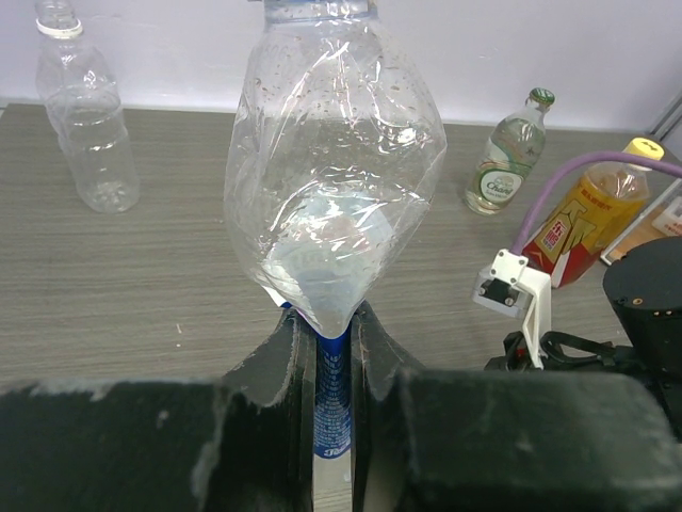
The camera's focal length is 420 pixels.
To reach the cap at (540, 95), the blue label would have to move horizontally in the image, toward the right.
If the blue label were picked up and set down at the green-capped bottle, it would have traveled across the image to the right.
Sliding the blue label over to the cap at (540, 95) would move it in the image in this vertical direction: up.
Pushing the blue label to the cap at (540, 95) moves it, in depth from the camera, farther
